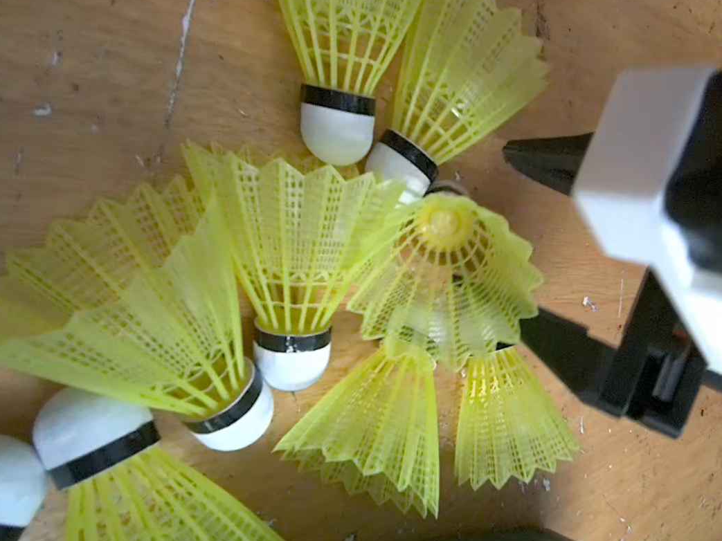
For pixel (354,387) and pixel (46,125), which is farther from the camera? Tell me briefly.
Seen from the camera, of pixel (354,387) and pixel (46,125) the further one is pixel (354,387).
For pixel (68,362) and pixel (392,252), which is farther from the camera? Tell me briefly.
Seen from the camera, of pixel (68,362) and pixel (392,252) the further one is pixel (392,252).
For pixel (629,464) and pixel (254,491), which is farther from the camera? Tell me briefly.
Seen from the camera, of pixel (629,464) and pixel (254,491) the further one is pixel (629,464).
How much is the distance from pixel (68,362) to pixel (354,387)? Report lengths in inches. Tell me briefly.
Going straight from pixel (68,362) to pixel (354,387) covers 3.7 inches.
quick q: pixel (276,377) under 4 inches from the cam? Yes or no?
no
